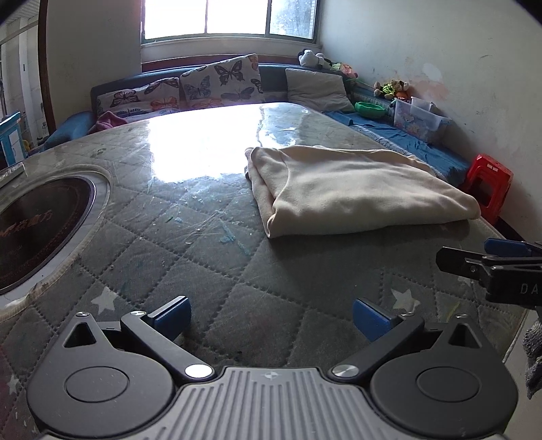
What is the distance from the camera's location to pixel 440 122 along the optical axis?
1395 mm

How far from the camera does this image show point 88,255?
0.595 feet

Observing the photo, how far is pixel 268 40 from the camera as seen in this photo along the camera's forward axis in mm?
2153

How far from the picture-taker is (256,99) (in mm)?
1717

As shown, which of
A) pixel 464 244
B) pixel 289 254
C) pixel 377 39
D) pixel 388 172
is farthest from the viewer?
pixel 377 39

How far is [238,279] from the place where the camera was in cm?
18.0

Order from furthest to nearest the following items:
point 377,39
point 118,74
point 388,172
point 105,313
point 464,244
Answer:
point 377,39 > point 118,74 > point 388,172 > point 464,244 > point 105,313

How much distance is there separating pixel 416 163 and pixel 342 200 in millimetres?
208

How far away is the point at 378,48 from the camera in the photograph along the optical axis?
1.772 m

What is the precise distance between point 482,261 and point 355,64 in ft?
9.309

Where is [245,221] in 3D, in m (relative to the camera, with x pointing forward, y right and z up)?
(0.230, -0.026, 0.017)

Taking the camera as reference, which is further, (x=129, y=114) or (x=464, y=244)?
(x=129, y=114)

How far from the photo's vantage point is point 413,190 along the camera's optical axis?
26.2cm

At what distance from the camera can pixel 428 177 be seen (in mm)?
289

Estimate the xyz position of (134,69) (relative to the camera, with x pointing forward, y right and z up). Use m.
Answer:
(1.362, -1.050, 1.287)

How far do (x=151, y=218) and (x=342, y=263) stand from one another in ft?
0.595

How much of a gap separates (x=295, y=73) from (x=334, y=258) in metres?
2.148

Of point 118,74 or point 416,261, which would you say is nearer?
point 416,261

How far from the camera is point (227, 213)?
0.236 meters

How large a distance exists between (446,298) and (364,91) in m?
2.428

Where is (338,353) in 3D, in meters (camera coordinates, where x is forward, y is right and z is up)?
(0.143, 0.041, -0.072)

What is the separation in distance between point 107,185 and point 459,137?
7.200ft

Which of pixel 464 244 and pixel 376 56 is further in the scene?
pixel 376 56
